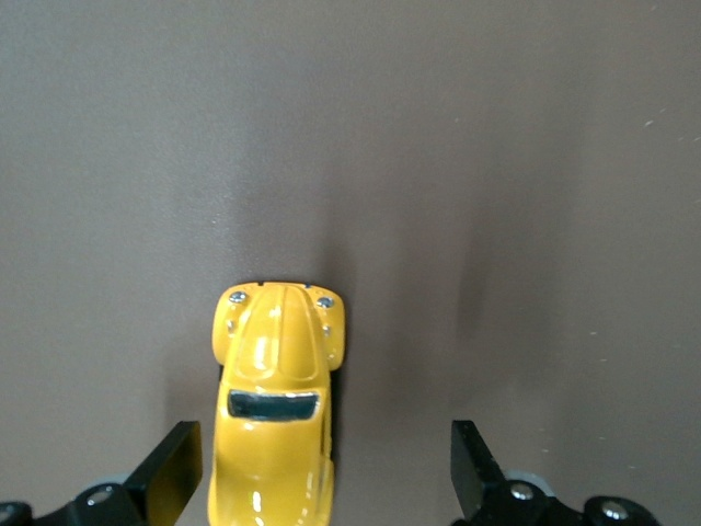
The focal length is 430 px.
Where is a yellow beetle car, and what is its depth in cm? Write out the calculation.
Location: (275, 411)
Endpoints: (217, 403), (330, 406)
Span in pixels = √((330 - 217)² + (406 - 403)²) = 113 px
Physical span ≈ 3.8 cm
Distance = focal length · physical span / span in pixels = 430 · 3.8 / 113 = 14.5 cm
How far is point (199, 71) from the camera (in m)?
0.158
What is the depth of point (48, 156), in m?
0.156
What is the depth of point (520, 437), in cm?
18.3
